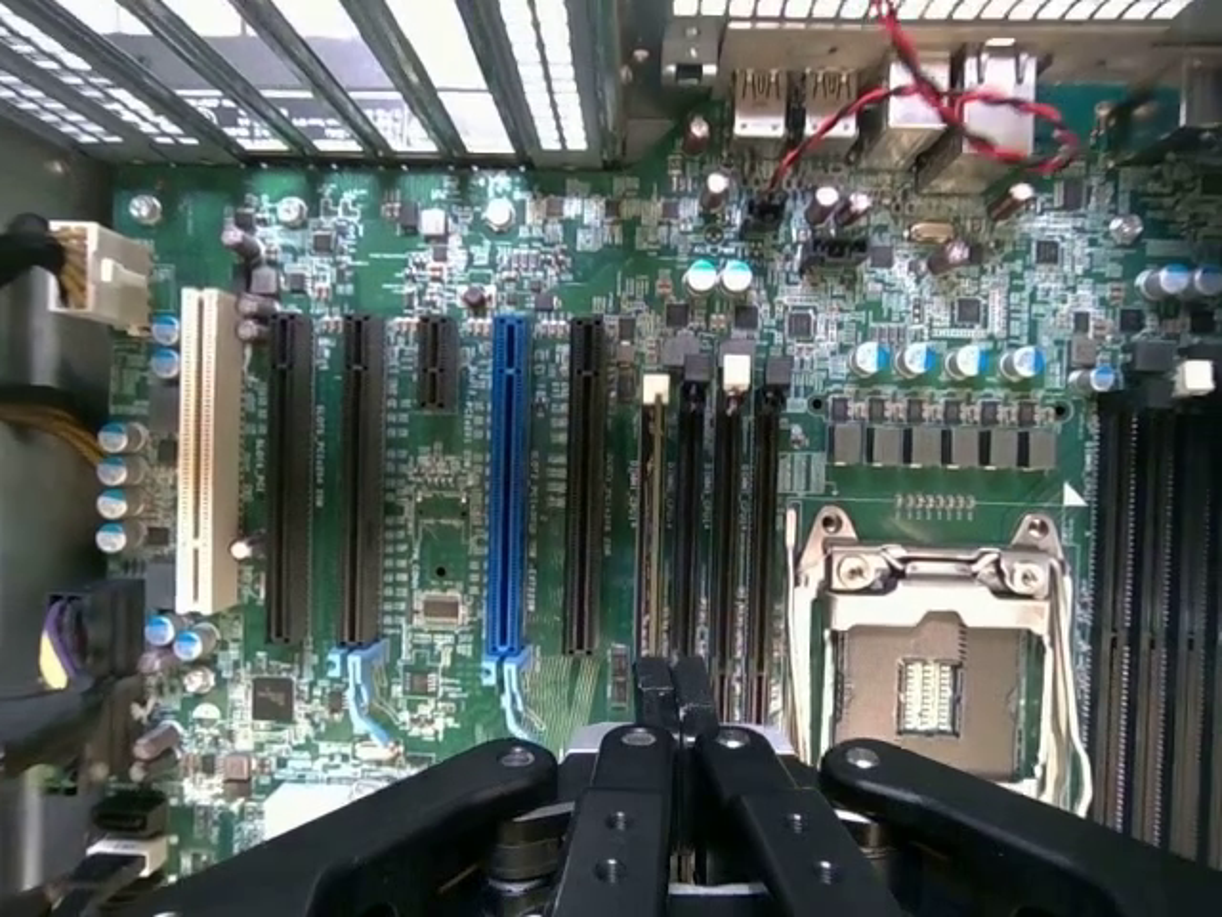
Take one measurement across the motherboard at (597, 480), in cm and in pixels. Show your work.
Actual size ~ 27.1 cm
Edges: (103, 515), (1096, 445)
Size in the image = sqrt((1096 - 103)**2 + (515 - 445)**2) = 995 px
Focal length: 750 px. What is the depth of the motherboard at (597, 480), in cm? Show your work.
Depth = focal length * actual size / size in the image = 750 * 27.1 / 995 = 20.4 cm
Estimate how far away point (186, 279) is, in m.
0.209
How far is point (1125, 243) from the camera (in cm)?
20.2
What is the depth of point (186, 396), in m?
0.195
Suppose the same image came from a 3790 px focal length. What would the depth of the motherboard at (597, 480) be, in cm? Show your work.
Depth = focal length * actual size / size in the image = 3790 * 27.1 / 995 = 103.2 cm
